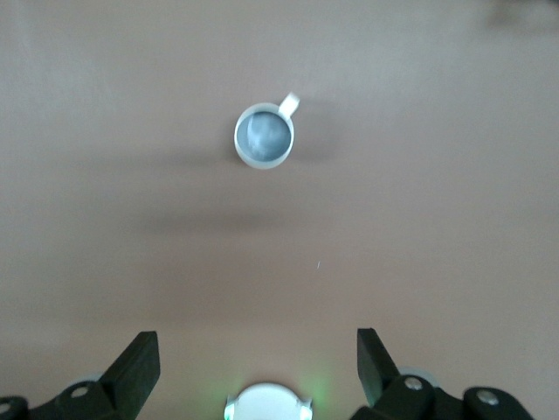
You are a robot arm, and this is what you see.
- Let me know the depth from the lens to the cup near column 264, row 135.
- Looks like 55.2cm.
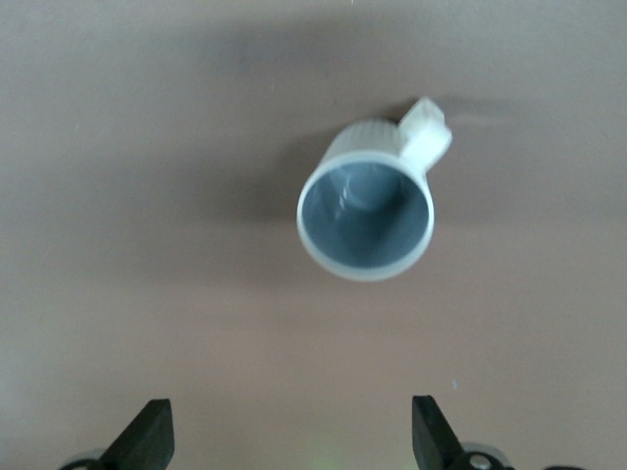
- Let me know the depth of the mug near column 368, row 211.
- Looks like 34.0cm.
